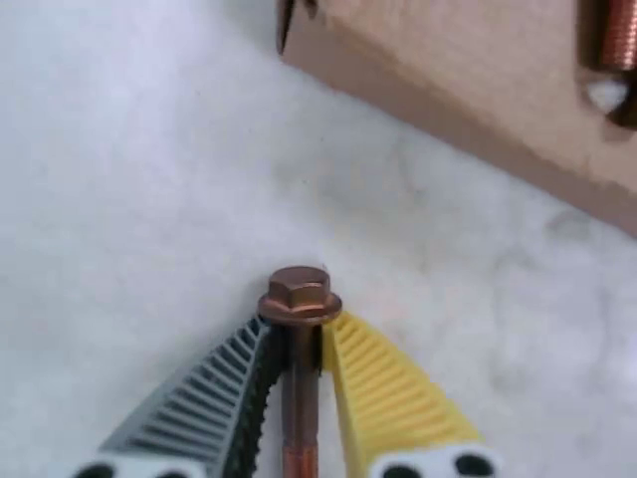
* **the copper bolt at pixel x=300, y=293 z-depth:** 112 millimetres.
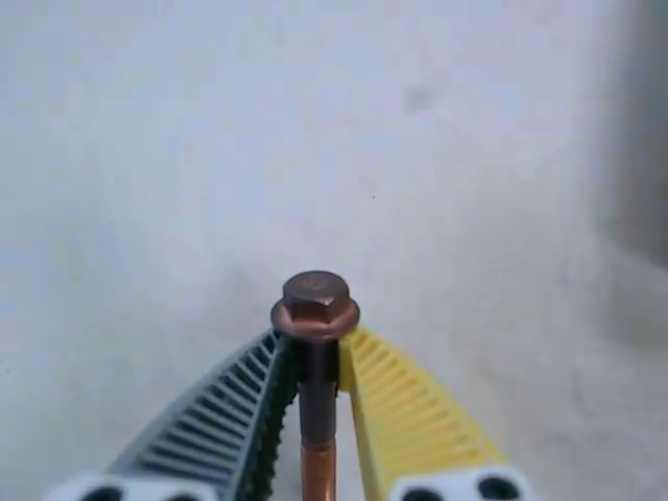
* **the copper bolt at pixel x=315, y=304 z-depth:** 113 millimetres.
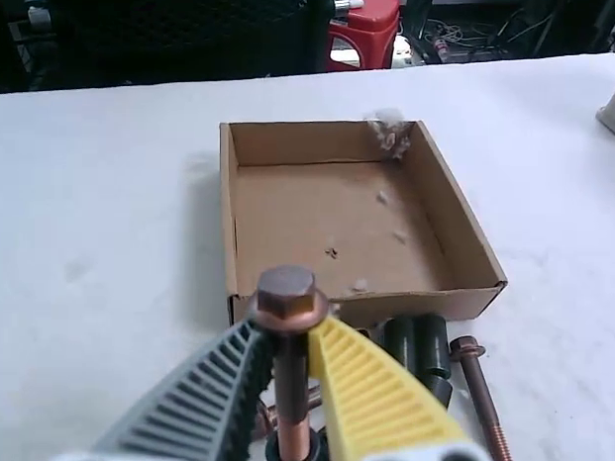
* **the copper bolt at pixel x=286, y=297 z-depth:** 114 millimetres.
